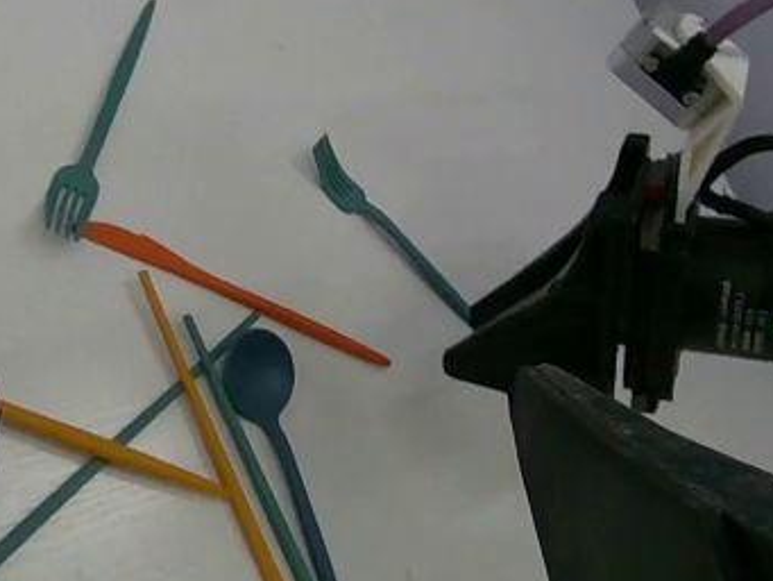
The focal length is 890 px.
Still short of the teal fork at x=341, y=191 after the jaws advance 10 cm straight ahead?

Yes

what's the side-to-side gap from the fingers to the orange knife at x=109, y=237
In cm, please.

left: 7.8

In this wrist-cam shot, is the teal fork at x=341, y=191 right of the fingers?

Yes

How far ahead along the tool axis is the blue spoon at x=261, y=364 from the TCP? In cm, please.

16.1

